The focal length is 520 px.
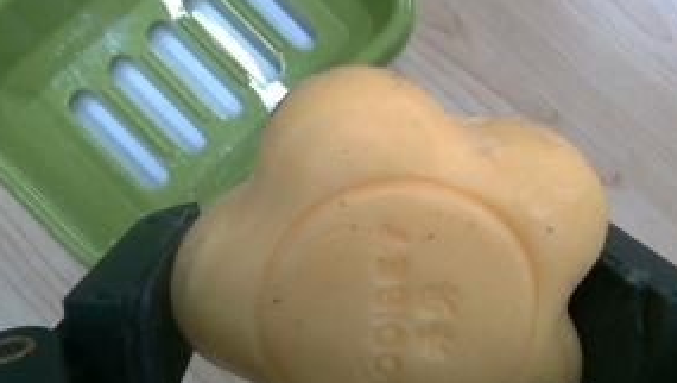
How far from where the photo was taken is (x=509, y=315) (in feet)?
0.209

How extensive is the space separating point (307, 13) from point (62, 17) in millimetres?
78

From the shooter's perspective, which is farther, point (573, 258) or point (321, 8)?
point (321, 8)

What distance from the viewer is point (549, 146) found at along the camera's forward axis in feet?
0.233

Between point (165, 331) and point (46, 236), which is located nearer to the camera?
point (165, 331)

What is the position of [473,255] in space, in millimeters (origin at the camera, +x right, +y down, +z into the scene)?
(17, 8, 63)

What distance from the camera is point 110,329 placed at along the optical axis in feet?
0.213

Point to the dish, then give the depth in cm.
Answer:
(157, 70), 17.6 cm

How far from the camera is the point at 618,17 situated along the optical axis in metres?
0.205

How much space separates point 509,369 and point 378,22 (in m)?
0.130

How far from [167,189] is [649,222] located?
175 millimetres

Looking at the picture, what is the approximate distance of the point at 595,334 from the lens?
0.259 ft

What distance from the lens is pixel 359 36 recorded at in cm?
17.8

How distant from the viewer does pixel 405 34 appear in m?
0.161

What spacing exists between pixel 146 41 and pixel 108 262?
121 mm

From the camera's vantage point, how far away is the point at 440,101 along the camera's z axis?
19.4 centimetres

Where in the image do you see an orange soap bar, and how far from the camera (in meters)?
(388, 270), 0.062 meters

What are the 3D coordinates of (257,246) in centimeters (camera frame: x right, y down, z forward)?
(-1.1, 0.7, 6.7)

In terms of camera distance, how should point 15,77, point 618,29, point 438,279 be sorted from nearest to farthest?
point 438,279 < point 15,77 < point 618,29
